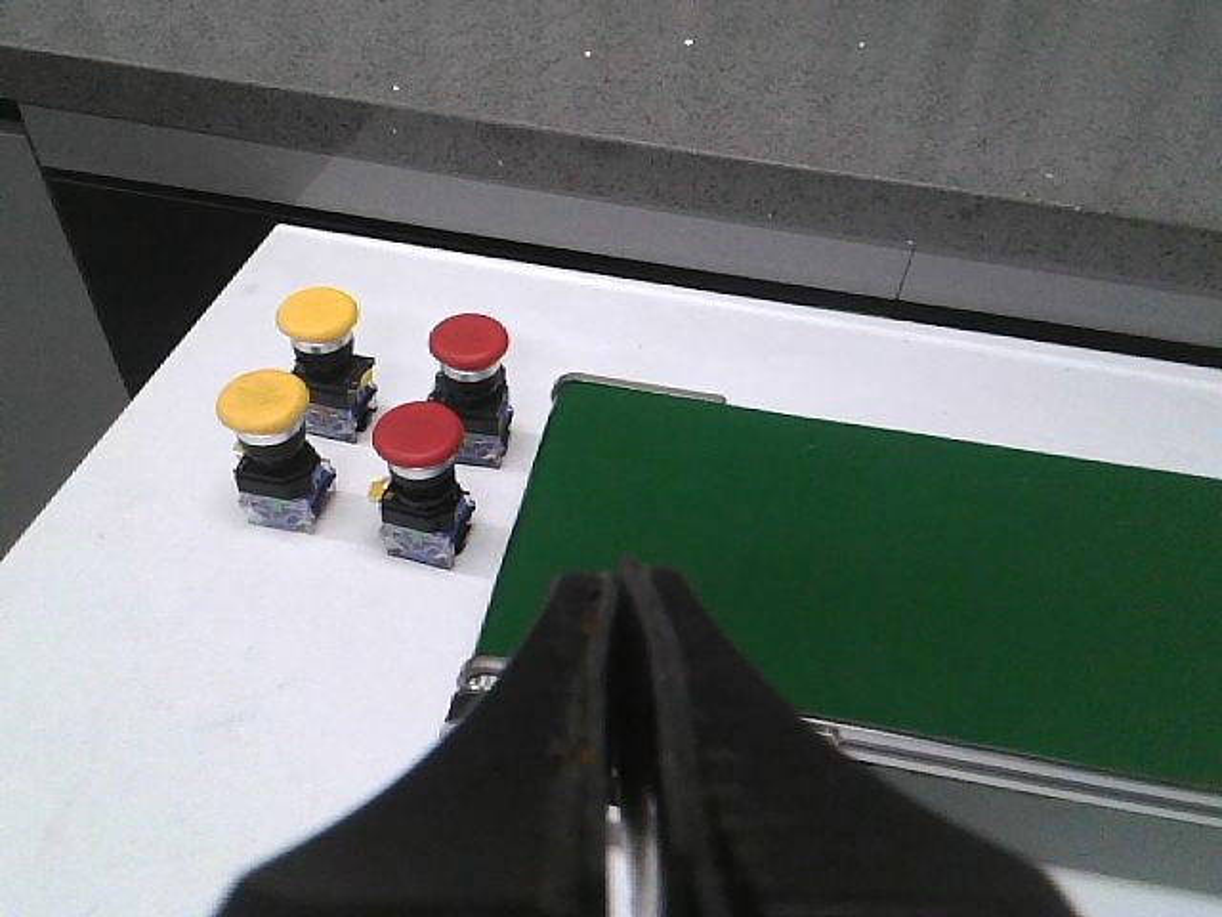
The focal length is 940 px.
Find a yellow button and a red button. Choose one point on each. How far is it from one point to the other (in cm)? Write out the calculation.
Yellow button: at (264, 402), depth ≈ 40.6 cm
Red button: at (417, 434), depth ≈ 39.9 cm
Gap in the image plane ≈ 6.8 cm
Depth gap = 40.6 − 39.9 = 0.7 cm
Straight-line distance = √(gap in the image plane² + depth gap²) = √(6.8² + 0.7²) = 6.8 cm
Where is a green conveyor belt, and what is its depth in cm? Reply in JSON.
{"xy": [990, 597], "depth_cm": 36.3}
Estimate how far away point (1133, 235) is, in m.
0.530
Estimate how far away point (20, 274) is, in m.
0.727
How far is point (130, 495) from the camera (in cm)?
46.1
